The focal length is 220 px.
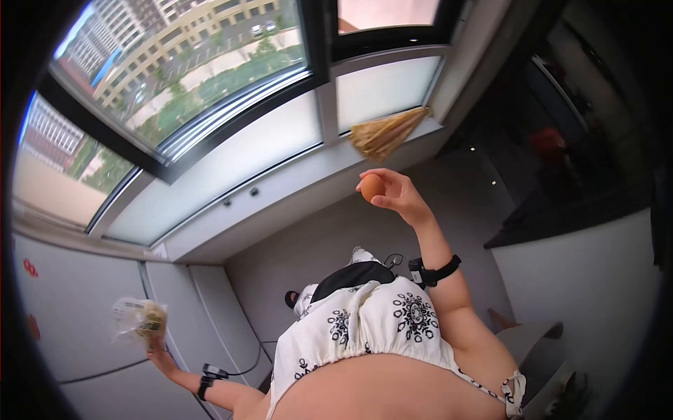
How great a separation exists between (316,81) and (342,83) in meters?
0.226

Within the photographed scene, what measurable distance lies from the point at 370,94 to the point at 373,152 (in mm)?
272

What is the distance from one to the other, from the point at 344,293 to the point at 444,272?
0.204 meters

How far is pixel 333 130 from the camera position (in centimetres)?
91.1

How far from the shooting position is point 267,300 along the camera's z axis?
138.3 centimetres

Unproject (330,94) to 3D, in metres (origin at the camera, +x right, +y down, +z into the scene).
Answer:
(-0.034, -0.437, 0.674)

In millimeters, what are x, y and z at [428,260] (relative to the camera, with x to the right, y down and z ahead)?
(176, 87, 398)

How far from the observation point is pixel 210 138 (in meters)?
0.433

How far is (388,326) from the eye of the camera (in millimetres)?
234

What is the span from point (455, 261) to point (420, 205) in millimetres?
142

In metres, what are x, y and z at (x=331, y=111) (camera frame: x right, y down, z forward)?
(-0.034, -0.415, 0.772)

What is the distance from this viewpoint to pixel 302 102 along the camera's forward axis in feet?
2.250

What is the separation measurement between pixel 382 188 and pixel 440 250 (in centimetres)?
16.6

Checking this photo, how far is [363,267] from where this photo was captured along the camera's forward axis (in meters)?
0.567

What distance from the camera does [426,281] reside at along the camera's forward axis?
0.415 m

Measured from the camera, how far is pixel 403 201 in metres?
0.362

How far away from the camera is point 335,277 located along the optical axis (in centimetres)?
56.4

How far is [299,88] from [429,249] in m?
0.475
